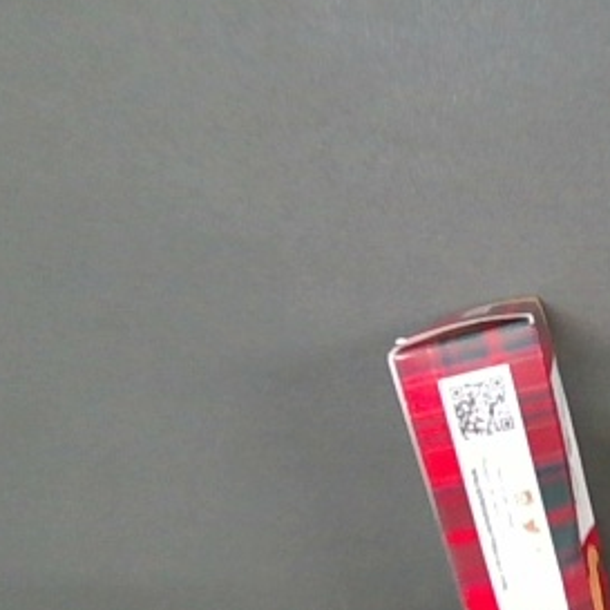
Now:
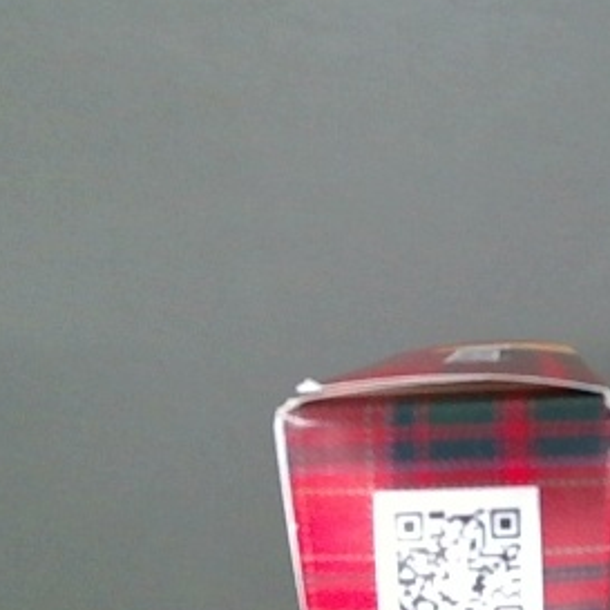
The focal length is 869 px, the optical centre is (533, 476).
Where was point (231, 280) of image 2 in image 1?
[283, 519]
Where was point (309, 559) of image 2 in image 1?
moved
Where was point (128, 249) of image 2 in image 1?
[133, 477]
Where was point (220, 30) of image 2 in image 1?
[275, 161]
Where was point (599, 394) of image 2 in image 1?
moved
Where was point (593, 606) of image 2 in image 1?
moved
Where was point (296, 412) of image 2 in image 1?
moved
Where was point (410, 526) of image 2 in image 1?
moved
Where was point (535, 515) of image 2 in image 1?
moved
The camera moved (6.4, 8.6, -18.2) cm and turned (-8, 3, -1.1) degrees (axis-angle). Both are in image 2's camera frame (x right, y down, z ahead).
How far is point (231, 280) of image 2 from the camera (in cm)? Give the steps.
In image 1: (283, 519)
Lens distortion: small
Without the rotation = (283, 519) rotated by (8, -3, 1.1) degrees = (232, 392)
Parallax in y = 392 - 280 = 112 px
Pixels from centre = 392 - 476 = -84 px
Depth = (focal length * move down - pixels from centre * move ahead) / parallax = (869 * 8.6 - (-84) * (-18.2)) / 112 = (7473.4 - 1528.8) / 112 = 5944.6 / 112 = 53.1 cm
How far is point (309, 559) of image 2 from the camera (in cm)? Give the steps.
In image 1: it moved, so can't triangulate
Depth: about 10.2 cm
